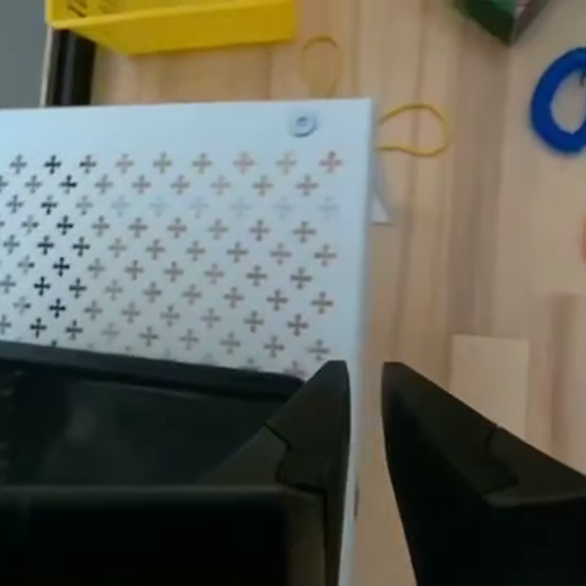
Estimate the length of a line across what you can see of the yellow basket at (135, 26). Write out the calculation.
True size ≈ 14.4 cm
Edges: (52, 26), (295, 26)
Size in pixels = 295 - 52 = 243 px
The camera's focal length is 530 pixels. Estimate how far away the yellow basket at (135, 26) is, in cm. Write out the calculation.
Depth = focal length * true size / size in pixels = 530 * 14.4 / 243 = 31.4 cm
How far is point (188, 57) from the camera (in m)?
0.352
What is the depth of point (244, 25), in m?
0.319
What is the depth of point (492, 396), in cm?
29.5
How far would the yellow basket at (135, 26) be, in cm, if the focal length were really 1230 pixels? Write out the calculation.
Depth = focal length * true size / size in pixels = 1230 * 14.4 / 243 = 72.9 cm
